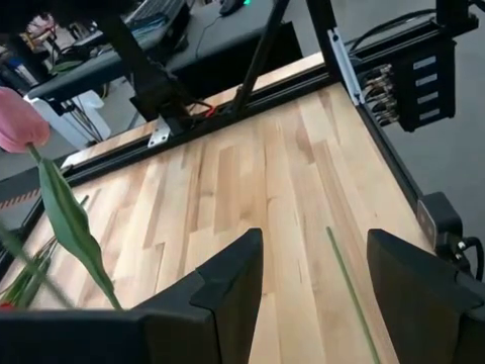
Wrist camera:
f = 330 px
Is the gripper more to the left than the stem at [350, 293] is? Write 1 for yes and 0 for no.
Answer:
1
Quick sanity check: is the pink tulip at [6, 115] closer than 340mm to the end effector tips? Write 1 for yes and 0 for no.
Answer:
1
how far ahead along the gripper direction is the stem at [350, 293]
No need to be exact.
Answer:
~19cm.
